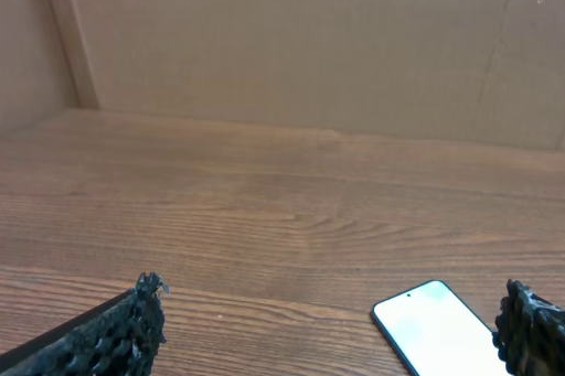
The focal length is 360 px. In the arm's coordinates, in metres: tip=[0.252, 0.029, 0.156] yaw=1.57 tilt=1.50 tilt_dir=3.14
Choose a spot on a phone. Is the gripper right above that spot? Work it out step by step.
Phone: pixel (436, 332)
Going straight down, the gripper lands: below the image
Error right in the image ~ 0.088 m
Error up in the image ~ 0.112 m
Image right, in the arm's axes = (cos(yaw), sin(yaw)) = (cos(1.57), sin(1.57)) = (0.001, 1.000)
Image up, in the arm's axes = (-sin(yaw), cos(yaw)) = (-1.000, 0.001)
Move = error right * image right + error up * image up = 0.088 * (0.001, 1.000) + 0.112 * (-1.000, 0.001) = (-0.112, 0.088) m
Goal = tip + move = (0.252, 0.029) + (-0.112, 0.088) = (0.140, 0.117) m
Distance to move = sqrt((-0.112)**2 + 0.088**2) = 0.142 m
Lined up (within 0.02 m)? 0.142 >= 0.02, so no
